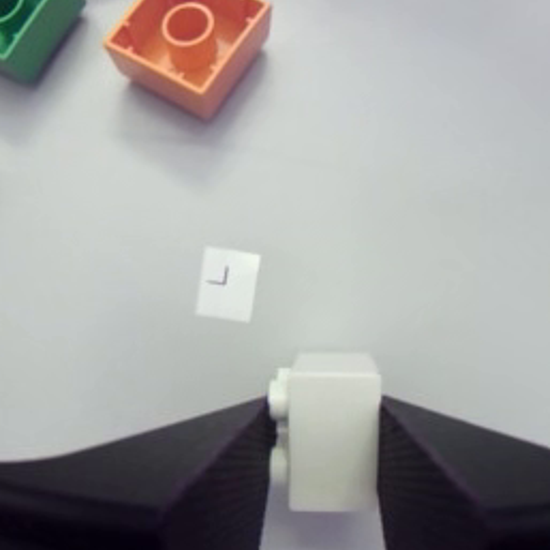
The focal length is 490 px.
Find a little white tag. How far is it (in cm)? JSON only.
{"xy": [225, 283], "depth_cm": 12.8}
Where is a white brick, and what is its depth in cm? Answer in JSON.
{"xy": [337, 418], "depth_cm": 9.2}
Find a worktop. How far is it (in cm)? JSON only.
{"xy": [514, 251], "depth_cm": 14.1}
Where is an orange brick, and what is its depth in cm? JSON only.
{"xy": [189, 37], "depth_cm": 11.6}
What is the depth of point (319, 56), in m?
0.133
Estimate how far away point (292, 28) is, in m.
0.132
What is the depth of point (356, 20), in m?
0.135
